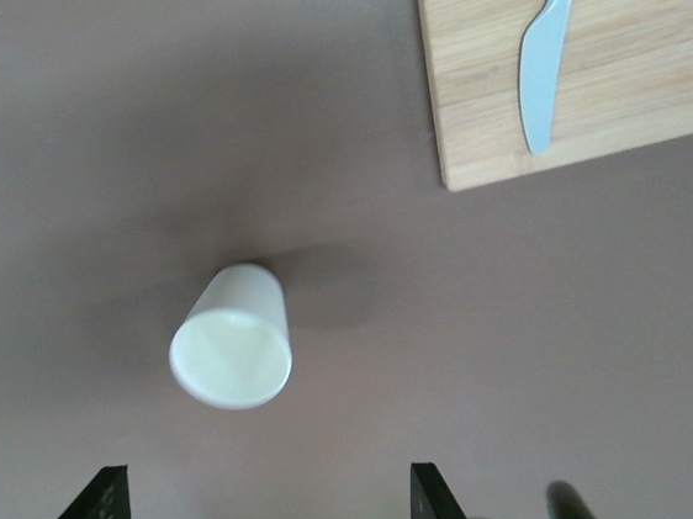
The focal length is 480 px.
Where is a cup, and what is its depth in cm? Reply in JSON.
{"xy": [231, 366], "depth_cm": 32.3}
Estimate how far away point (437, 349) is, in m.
0.392
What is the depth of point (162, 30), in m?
0.278
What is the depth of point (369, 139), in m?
0.309
